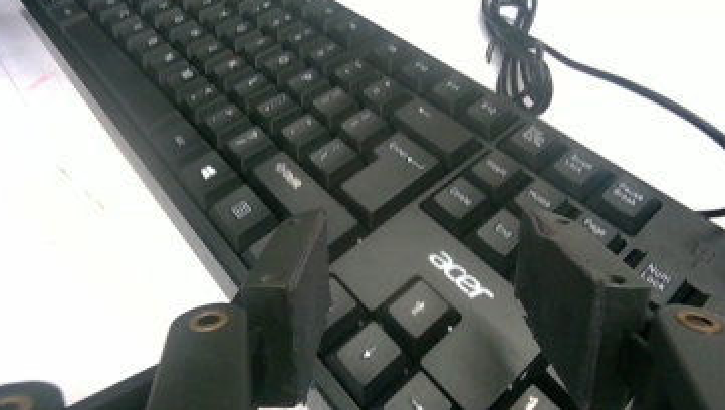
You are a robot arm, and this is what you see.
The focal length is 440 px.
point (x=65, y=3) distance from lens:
256mm
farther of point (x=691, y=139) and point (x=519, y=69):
Point (x=519, y=69)
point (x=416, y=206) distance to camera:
150mm
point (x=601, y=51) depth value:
231mm
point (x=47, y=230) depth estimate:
178mm
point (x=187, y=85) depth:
199mm
